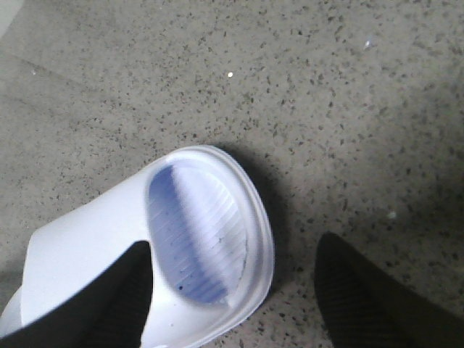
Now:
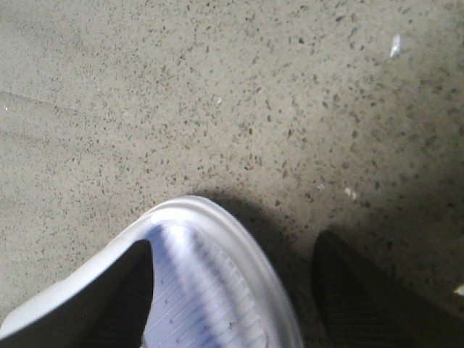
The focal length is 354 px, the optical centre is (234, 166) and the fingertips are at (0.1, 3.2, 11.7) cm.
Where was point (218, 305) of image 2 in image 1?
[212, 226]
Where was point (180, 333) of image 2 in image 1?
[174, 239]
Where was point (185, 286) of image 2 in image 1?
[185, 208]
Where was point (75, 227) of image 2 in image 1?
[91, 175]
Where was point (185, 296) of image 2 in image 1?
[183, 217]
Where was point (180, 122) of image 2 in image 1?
[195, 91]
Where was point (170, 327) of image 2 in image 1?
[168, 233]
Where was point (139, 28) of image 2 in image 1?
[168, 12]
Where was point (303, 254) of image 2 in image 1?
[282, 193]
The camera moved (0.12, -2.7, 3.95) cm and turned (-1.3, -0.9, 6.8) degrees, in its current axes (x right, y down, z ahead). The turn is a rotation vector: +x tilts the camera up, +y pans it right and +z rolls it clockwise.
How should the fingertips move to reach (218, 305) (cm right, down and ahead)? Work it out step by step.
In image 1: (212, 226)
Lens distortion: small
Corrected for the turn = (212, 226) rotated by (1.3, 0.9, -6.8) degrees = (224, 220)
Parallax in y = 220 - 305 = -85 px
Pixels from centre = 220 - 166 = 54 px
Depth = (focal length * move down - pixels from centre * move ahead) / parallax = (354 * (-2.7) - 54 * 3.95) / (-85) = (-955.8 - 213.3) / (-85) = -1169.1 / (-85) = 13.8 cm
Right of the camera = (x - centre x) * depth / focal length = (218 - 234) * 13.8 / 354 = -0.6 cm
Down from the camera = (y - centre y) * depth / focal length = (305 - 166) * 13.8 / 354 = 5.4 cm
Offset = (right, down, depth) - fingertips = (-0.6, 5.4, 13.8) - (0.1, 3.2, 11.7) = (-0.7, 2.2, 2.1) cm
Between the fingers? no
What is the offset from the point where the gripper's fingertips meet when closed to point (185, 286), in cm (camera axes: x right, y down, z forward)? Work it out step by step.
In image 1: (185, 208)
Lens distortion: small
Corrected for the turn = (185, 208) rotated by (1.3, 0.9, -6.8) degrees = (196, 205)
Parallax in y = 205 - 286 = -81 px
Pixels from centre = 205 - 166 = 39 px
Depth = (focal length * move down - pixels from centre * move ahead) / parallax = (354 * (-2.7) - 39 * 3.95) / (-81) = (-955.8 - 154.05) / (-81) = -1109.85 / (-81) = 13.7 cm
Right of the camera = (x - centre x) * depth / focal length = (185 - 234) * 13.7 / 354 = -1.9 cm
Down from the camera = (y - centre y) * depth / focal length = (286 - 166) * 13.7 / 354 = 4.6 cm
Offset = (right, down, depth) - fingertips = (-1.9, 4.6, 13.7) - (0.1, 3.2, 11.7) = (-2.0, 1.4, 2.0) cm
Between the fingers? no
